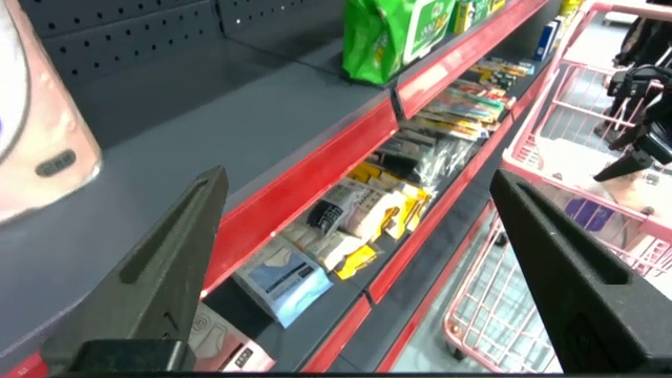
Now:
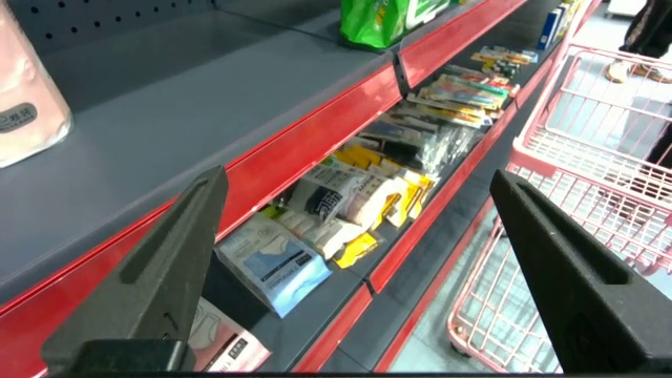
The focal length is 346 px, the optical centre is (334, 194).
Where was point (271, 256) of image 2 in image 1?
[275, 268]
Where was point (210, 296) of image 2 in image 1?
[218, 308]
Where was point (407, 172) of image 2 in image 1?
[406, 186]
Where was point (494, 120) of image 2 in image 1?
[490, 132]
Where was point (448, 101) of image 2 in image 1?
[446, 113]
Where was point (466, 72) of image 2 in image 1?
[464, 84]
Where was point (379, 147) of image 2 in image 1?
[379, 160]
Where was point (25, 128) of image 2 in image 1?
[66, 172]
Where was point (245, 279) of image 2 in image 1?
[250, 291]
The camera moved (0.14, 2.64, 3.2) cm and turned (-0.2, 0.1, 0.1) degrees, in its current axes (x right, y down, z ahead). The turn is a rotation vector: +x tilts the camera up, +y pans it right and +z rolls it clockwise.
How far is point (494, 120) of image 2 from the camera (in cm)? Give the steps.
In image 1: (490, 132)
Lens distortion: small
Corrected for the turn = (490, 132) rotated by (0.2, -0.1, -0.1) degrees = (489, 131)
Parallax in y = 131 − 120 = 11 px
Pixels from centre = 131 − 194 = -63 px
Depth = (focal length × move down − pixels from centre × move ahead) ÷ parallax = (346 × 2.64 − (-63) × 3.2) ÷ 11 = (913.44 − (-201.6)) ÷ 11 = 1115.04 ÷ 11 = 101.4 cm
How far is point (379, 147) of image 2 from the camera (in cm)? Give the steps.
In image 1: (379, 160)
Lens distortion: small
Corrected for the turn = (379, 160) rotated by (0.2, -0.1, -0.1) degrees = (378, 159)
Parallax in y = 159 − 147 = 12 px
Pixels from centre = 159 − 194 = -35 px
Depth = (focal length × move down − pixels from centre × move ahead) ÷ parallax = (346 × 2.64 − (-35) × 3.2) ÷ 12 = (913.44 − (-112)) ÷ 12 = 1025.44 ÷ 12 = 85.5 cm
